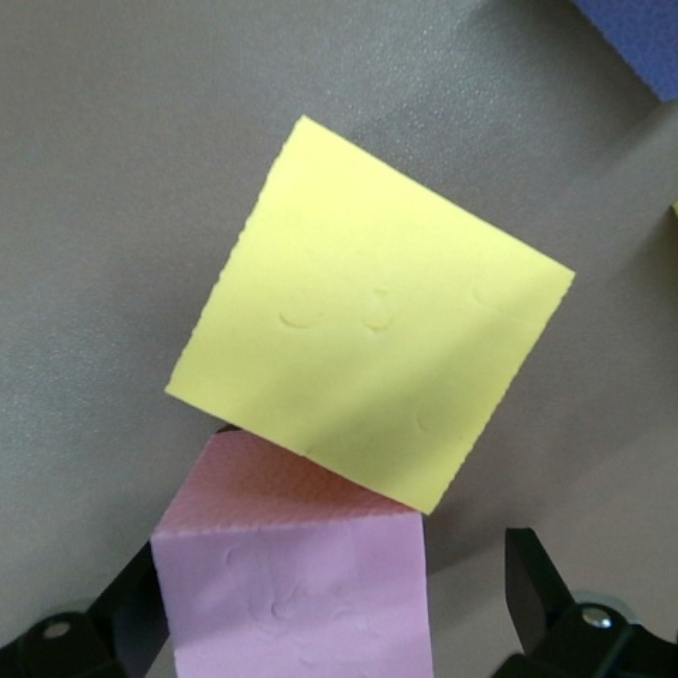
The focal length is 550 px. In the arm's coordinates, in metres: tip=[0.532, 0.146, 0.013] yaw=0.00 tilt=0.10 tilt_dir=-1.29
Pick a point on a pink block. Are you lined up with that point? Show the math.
Pink block: pixel (297, 599)
Where the gripper would land: (344, 540)
Error right in the picture ≈ -0.009 m
Error up in the picture ≈ 0.014 m, after correcting for the viewing angle (in raw pixels, the point is below the landing spot)
Picture right, in the arm's axes = (cos(yaw), sin(yaw)) = (cos(0.00), sin(0.00)) = (1.000, 0.000)
Picture up, in the arm's axes = (-sin(yaw), cos(yaw)) = (0.000, 1.000)
Move = error right × picture right + error up × picture up = -0.009 × (1.000, 0.000) + 0.014 × (0.000, 1.000) = (-0.009, 0.014) m
Target = tip + move = (0.532, 0.146) + (-0.009, 0.014) = (0.523, 0.160) m
Length of the move = √((-0.009)² + 0.014²) = 0.017 m
Lined up (within 0.02 m)? 0.017 < 0.02, so yes
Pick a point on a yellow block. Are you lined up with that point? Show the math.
Yellow block: pixel (370, 369)
Where the gripper would land: (344, 540)
Error right in the picture ≈ 0.008 m
Error up in the picture ≈ 0.064 m
Picture right, in the arm's axes = (cos(yaw), sin(yaw)) = (cos(0.00), sin(0.00)) = (1.000, 0.000)
Picture up, in the arm's axes = (-sin(yaw), cos(yaw)) = (0.000, 1.000)
Move = error right × picture right + error up × picture up = 0.008 × (1.000, 0.000) + 0.064 × (0.000, 1.000) = (0.008, 0.064) m
Target = tip + move = (0.532, 0.146) + (0.008, 0.064) = (0.540, 0.210) m
Length of the move = √(0.008² + 0.064²) = 0.064 m
Lined up (within 0.02 m)? 0.064 ≥ 0.02, so no
